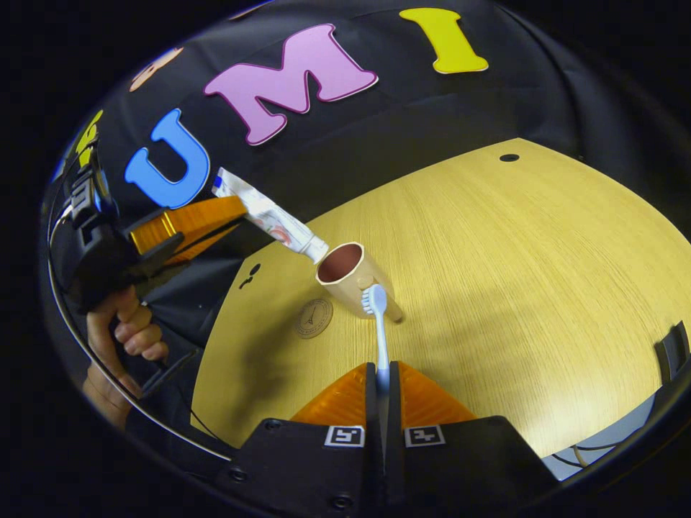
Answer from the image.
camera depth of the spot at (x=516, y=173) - 34.8 cm
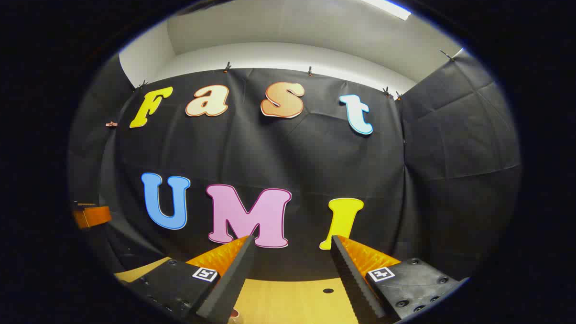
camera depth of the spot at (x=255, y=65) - 85.6 cm
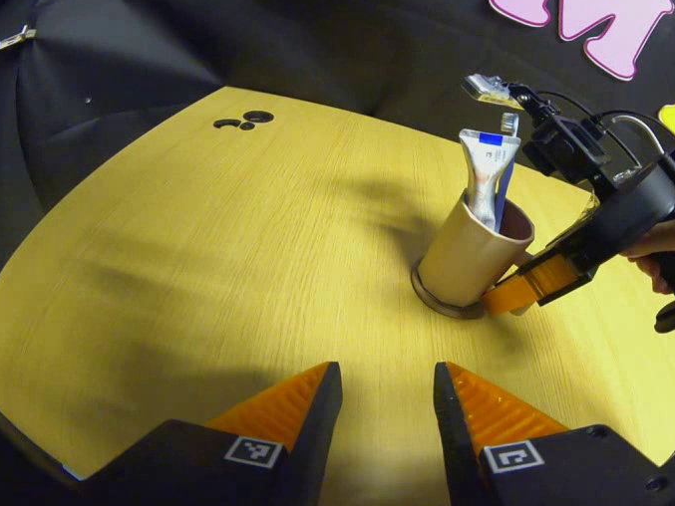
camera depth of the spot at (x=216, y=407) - 18.7 cm
